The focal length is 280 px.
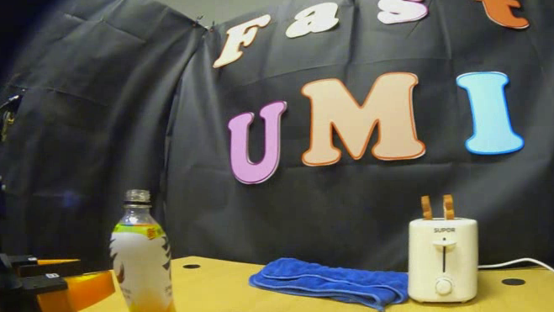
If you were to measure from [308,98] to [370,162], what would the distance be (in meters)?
0.357

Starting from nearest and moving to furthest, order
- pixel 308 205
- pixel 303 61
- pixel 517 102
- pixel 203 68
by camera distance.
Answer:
pixel 517 102 → pixel 308 205 → pixel 303 61 → pixel 203 68

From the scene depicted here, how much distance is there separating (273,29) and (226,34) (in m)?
0.399

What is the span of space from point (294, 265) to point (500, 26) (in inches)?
42.98

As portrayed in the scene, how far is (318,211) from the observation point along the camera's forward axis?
815 millimetres

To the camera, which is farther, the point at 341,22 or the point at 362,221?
the point at 341,22

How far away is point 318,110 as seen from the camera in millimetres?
909

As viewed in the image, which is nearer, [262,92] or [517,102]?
[517,102]

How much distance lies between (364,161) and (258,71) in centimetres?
69.5

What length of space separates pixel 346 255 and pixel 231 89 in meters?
0.951

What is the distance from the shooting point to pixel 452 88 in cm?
66.6

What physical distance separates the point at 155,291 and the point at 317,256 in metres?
0.671

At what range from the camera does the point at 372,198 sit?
0.729m

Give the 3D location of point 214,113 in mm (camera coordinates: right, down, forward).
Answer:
(-297, -226, 1218)

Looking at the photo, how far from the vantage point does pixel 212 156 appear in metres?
1.139

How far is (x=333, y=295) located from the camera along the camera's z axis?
42.1cm

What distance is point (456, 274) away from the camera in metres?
0.314

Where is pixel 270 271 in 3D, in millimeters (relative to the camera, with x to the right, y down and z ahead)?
(-31, 296, 581)

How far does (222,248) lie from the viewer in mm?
995

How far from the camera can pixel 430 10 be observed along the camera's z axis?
0.800 metres

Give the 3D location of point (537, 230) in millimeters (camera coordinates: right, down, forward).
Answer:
(636, 186, 410)

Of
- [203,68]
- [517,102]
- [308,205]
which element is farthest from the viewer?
[203,68]

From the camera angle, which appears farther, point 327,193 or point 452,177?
point 327,193
